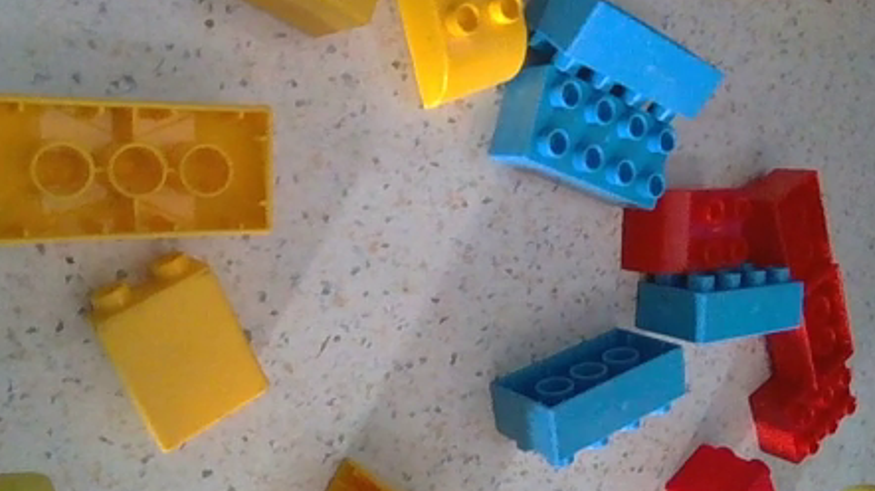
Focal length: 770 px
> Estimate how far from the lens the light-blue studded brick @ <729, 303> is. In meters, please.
0.286 meters
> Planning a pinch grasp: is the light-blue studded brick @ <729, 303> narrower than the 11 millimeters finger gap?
No
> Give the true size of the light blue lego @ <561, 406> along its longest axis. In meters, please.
0.069 meters
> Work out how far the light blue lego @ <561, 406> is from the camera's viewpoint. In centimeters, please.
24.5 centimeters
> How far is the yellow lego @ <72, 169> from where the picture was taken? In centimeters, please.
17.3 centimeters
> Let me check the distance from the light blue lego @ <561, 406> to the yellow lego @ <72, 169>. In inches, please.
6.2 inches
